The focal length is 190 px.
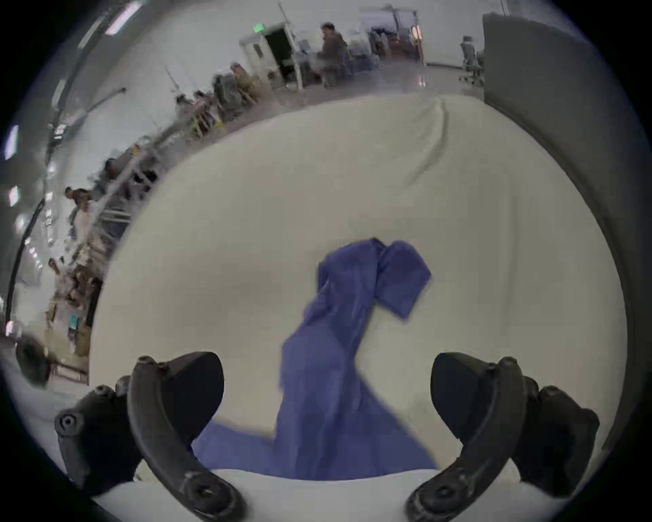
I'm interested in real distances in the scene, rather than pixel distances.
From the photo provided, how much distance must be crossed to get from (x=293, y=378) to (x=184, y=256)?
0.376 m

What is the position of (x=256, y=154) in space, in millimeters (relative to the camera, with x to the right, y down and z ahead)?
(-225, -343, 537)

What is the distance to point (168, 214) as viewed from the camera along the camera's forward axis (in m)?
0.538

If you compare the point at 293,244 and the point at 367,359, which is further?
the point at 293,244

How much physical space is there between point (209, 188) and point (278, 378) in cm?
57.6

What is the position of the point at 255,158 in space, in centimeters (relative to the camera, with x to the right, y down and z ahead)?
(-22.0, -32.0, 52.1)

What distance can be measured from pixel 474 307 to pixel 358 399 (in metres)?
0.178

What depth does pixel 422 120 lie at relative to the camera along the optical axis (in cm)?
43.0

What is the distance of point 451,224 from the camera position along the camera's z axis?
0.253 meters

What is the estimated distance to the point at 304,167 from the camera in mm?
417

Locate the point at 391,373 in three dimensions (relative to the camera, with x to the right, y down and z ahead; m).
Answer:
(0.073, 0.126, 0.186)

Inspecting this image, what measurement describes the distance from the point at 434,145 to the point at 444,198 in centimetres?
19.0

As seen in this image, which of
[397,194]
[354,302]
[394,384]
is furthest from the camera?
[397,194]

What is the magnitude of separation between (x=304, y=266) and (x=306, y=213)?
107 millimetres

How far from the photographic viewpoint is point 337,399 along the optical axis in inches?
6.98

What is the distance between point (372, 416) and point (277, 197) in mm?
402

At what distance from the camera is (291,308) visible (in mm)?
256

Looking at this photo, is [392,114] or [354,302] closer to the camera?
[354,302]

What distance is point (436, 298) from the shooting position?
212 mm

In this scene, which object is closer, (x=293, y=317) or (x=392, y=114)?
(x=293, y=317)

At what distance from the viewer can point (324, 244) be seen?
0.293m

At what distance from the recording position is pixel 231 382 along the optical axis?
22.1 centimetres

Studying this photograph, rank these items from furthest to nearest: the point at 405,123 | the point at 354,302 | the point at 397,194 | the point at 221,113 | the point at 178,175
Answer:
the point at 221,113 > the point at 178,175 > the point at 405,123 > the point at 397,194 > the point at 354,302
